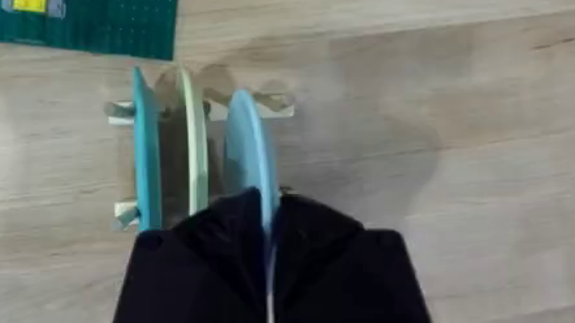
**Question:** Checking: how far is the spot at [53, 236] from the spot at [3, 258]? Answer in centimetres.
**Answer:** 3.7

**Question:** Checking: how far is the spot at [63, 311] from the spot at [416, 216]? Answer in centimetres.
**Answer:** 26.6

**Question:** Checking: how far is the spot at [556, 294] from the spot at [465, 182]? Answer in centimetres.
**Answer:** 11.8

